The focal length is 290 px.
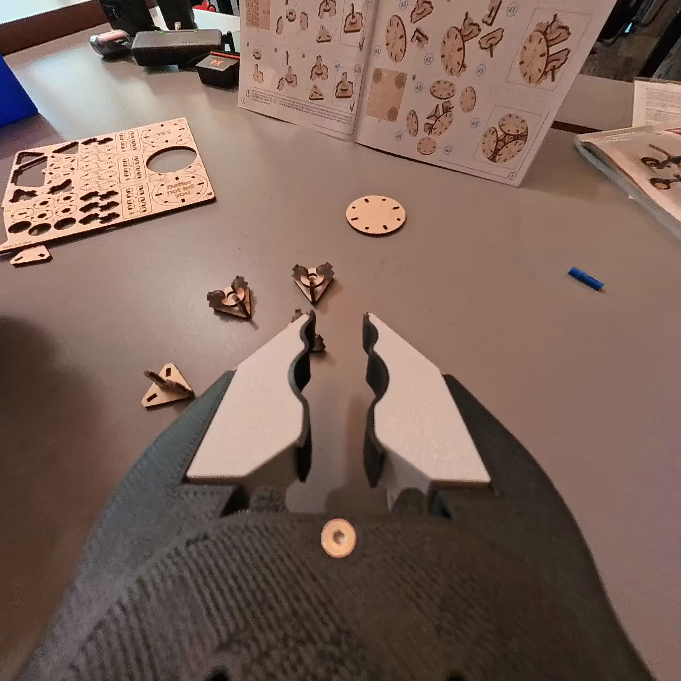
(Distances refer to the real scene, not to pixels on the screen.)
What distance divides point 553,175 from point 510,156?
2.23 inches

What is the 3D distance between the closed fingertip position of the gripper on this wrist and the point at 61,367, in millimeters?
191

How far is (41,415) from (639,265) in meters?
0.431

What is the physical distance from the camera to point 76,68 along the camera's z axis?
45.3 cm

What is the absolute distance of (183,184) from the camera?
0.939 ft

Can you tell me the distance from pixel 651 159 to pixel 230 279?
0.411 m

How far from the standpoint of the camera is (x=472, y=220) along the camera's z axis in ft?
0.835

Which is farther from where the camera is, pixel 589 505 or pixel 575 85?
pixel 575 85

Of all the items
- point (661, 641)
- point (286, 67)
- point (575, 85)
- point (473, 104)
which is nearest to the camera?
point (661, 641)

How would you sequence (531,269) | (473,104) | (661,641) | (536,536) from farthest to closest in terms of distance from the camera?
(473,104) > (531,269) > (661,641) > (536,536)

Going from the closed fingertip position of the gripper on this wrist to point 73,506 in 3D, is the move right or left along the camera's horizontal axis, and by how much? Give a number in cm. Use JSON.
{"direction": "left", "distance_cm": 13.9}

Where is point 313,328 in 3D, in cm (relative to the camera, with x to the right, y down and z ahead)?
(-1.3, -0.5, 13.1)

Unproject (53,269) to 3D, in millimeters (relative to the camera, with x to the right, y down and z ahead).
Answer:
(-235, -58, 235)

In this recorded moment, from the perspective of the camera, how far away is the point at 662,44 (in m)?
1.114

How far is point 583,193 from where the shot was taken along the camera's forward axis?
270 millimetres

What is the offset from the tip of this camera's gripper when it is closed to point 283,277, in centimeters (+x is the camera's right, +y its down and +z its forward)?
(-4.5, -3.6, 7.4)

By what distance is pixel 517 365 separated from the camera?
18.4cm

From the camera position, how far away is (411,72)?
26.8cm

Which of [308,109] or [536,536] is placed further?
[308,109]

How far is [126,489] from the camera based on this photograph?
0.061m

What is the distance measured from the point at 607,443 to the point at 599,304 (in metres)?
0.103

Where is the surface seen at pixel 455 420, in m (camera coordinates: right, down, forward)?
(0.031, 0.022, 0.077)

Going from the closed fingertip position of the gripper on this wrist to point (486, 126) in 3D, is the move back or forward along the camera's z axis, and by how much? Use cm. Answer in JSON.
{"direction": "forward", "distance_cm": 11.1}

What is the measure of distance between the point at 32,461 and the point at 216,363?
109 mm

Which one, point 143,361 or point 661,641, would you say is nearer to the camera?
point 661,641

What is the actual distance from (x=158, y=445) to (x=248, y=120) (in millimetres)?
423

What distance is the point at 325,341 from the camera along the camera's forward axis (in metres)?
0.196
